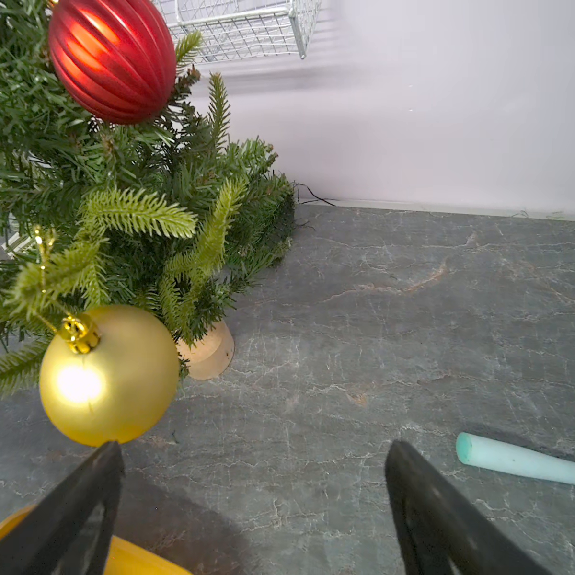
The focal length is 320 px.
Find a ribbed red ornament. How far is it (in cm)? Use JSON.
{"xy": [109, 39], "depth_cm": 13.8}
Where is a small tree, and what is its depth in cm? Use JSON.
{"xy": [157, 208], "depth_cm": 16.5}
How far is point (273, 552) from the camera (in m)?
0.305
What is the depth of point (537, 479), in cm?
29.9
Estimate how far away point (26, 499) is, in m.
0.377
